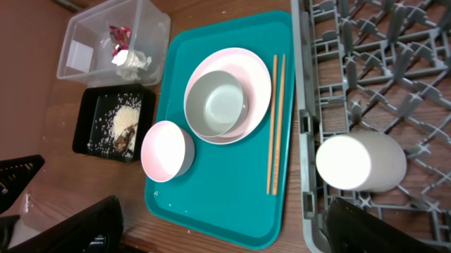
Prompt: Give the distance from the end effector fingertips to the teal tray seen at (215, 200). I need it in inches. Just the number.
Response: 13.5

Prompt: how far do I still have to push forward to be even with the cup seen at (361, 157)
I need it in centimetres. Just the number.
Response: 11.2

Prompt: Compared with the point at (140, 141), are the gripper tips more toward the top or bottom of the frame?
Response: Bottom

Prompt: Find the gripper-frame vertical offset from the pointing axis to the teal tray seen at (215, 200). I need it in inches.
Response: down by 9.0

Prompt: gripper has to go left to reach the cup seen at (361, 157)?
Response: Nope

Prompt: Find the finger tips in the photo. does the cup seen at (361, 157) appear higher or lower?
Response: Higher

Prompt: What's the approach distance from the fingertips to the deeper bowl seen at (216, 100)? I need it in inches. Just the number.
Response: 14.0

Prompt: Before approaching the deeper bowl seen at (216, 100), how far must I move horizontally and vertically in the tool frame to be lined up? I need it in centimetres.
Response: left by 1.6; down by 7.1

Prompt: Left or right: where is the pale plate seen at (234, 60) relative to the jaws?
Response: right

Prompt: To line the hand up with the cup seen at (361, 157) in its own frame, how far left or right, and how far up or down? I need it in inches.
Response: right by 5.1; down by 1.8

